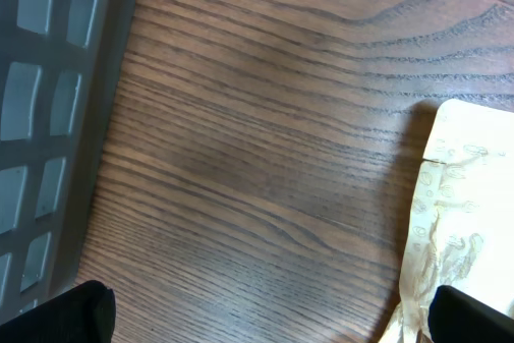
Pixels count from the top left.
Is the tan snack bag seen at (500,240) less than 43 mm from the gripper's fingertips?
No.

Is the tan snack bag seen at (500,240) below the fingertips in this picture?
No.

